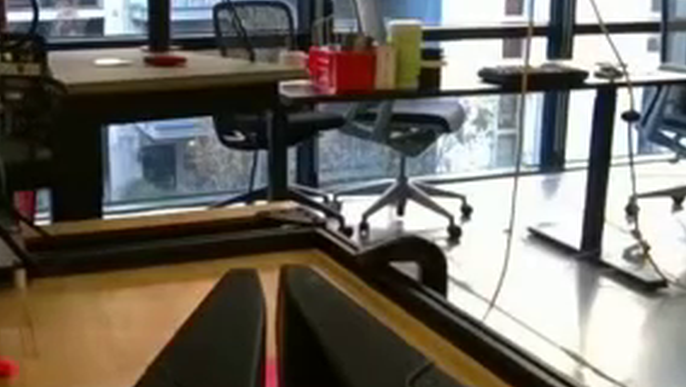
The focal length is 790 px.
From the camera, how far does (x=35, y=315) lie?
0.627 m

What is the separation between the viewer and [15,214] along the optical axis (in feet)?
2.567

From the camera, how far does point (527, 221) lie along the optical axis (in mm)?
4028

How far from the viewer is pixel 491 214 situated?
4181mm

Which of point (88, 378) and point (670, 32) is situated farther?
point (670, 32)

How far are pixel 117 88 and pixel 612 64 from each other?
274.6 centimetres

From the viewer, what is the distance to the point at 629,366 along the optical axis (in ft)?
8.835

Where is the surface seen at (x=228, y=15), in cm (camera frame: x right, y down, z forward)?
(-51.6, -79.6, 346.9)

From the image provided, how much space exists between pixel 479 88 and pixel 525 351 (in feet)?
8.193

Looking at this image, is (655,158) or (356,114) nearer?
(356,114)

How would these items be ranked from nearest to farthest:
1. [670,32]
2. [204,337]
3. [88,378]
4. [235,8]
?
[204,337] < [88,378] < [235,8] < [670,32]

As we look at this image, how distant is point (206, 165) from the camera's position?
3.525 metres

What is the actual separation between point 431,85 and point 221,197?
1.173 m

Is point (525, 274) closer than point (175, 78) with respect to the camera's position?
No

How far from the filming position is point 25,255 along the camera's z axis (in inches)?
27.78

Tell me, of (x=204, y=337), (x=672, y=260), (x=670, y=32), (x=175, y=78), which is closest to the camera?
(x=204, y=337)

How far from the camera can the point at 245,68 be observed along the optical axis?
1.226 m

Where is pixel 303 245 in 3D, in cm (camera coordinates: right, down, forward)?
(-4.5, 5.5, 84.3)

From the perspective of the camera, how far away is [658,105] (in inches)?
159.62

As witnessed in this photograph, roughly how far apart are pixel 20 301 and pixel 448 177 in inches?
148.78

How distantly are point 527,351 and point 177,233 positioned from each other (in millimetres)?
389

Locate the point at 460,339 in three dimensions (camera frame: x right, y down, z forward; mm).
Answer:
(86, 112, 635)

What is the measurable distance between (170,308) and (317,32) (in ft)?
10.406
